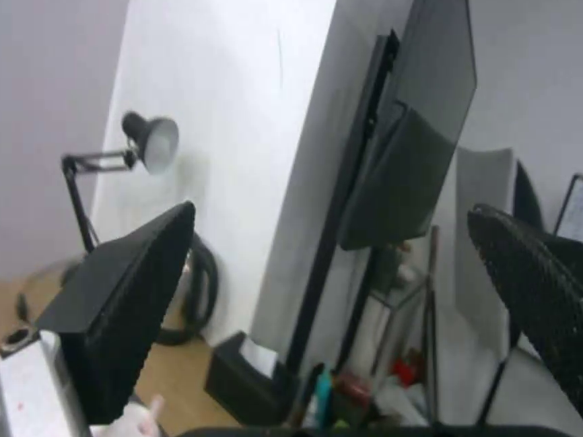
point (193, 17) or point (425, 288) in front - Point (193, 17)
camera-to-point (337, 320) distance - 1.36 m
point (506, 97) or point (258, 247) farther away - Point (506, 97)
farthest of point (437, 179) and point (32, 279) - Point (437, 179)
point (437, 179)–point (32, 279) distance - 1.35 m
dist point (425, 288) to point (506, 97) - 1.34 m
